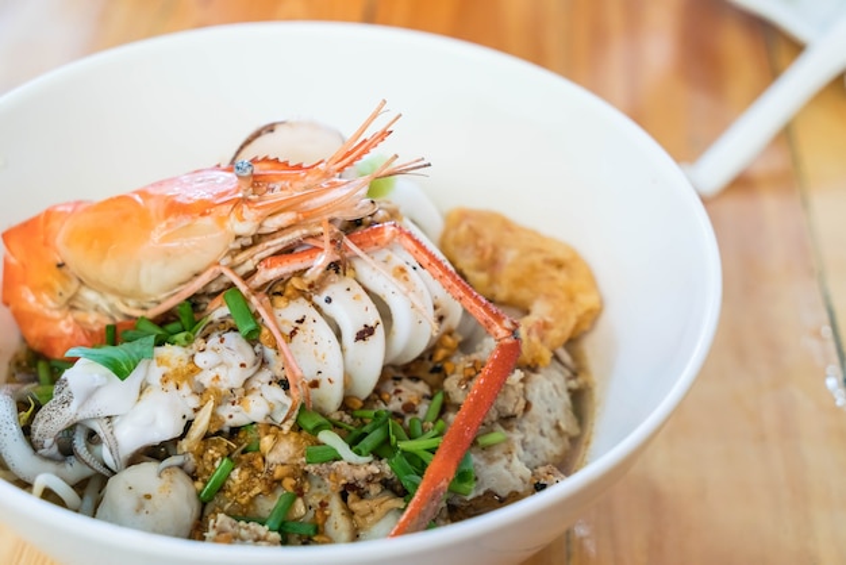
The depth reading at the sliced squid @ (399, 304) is 31.8 centimeters.
